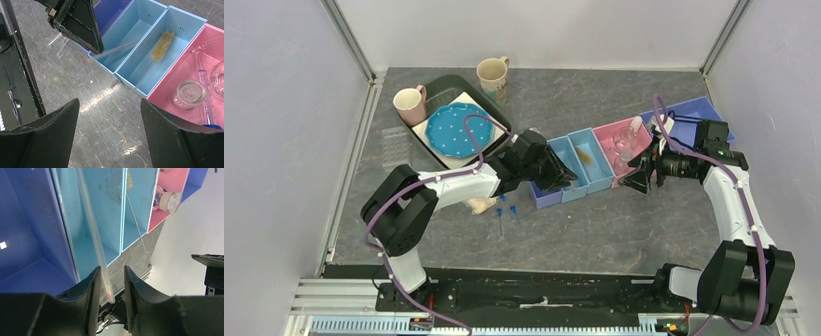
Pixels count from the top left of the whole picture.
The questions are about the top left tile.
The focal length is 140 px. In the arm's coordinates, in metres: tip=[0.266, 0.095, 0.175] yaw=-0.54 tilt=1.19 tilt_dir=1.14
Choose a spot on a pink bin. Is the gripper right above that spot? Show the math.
Pink bin: at (213, 38)
Going straight down, the gripper lands at: (129, 115)
Error right in the image ≈ 0.165 m
Error up in the image ≈ 0.124 m
Image right, in the arm's axes = (cos(yaw), sin(yaw)) = (cos(-0.54), sin(-0.54)) = (0.858, -0.514)
Image up, in the arm's axes = (-sin(yaw), cos(yaw)) = (0.514, 0.858)
Move = error right × image right + error up × image up = 0.165 × (0.858, -0.514) + 0.124 × (0.514, 0.858) = (0.205, 0.022) m
Goal = tip + move = (0.266, 0.095) + (0.205, 0.022) = (0.471, 0.117) m
Length of the move = √(0.205² + 0.022²) = 0.206 m
Lined up (within 0.02 m)? 0.206 ≥ 0.02, so no
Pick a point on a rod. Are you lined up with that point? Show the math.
Rod: at (112, 52)
Going straight down, the gripper lands at: (129, 115)
Error right in the image ≈ -0.035 m
Error up in the image ≈ 0.157 m
Image right, in the arm's axes = (cos(yaw), sin(yaw)) = (cos(-0.54), sin(-0.54)) = (0.858, -0.514)
Image up, in the arm's axes = (-sin(yaw), cos(yaw)) = (0.514, 0.858)
Move = error right × image right + error up × image up = -0.035 × (0.858, -0.514) + 0.157 × (0.514, 0.858) = (0.051, 0.153) m
Goal = tip + move = (0.266, 0.095) + (0.051, 0.153) = (0.317, 0.248) m
Length of the move = √(0.051² + 0.153²) = 0.161 m
Lined up (within 0.02 m)? 0.161 ≥ 0.02, so no
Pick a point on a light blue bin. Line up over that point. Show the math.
Light blue bin: at (140, 26)
Going straight down, the gripper lands at: (129, 115)
Error right in the image ≈ 0.039 m
Error up in the image ≈ 0.218 m
Image right, in the arm's axes = (cos(yaw), sin(yaw)) = (cos(-0.54), sin(-0.54)) = (0.858, -0.514)
Image up, in the arm's axes = (-sin(yaw), cos(yaw)) = (0.514, 0.858)
Move = error right × image right + error up × image up = 0.039 × (0.858, -0.514) + 0.218 × (0.514, 0.858) = (0.146, 0.167) m
Goal = tip + move = (0.266, 0.095) + (0.146, 0.167) = (0.412, 0.262) m
Length of the move = √(0.146² + 0.167²) = 0.222 m
Already lined up (within 0.02 m)? 0.222 ≥ 0.02, so no
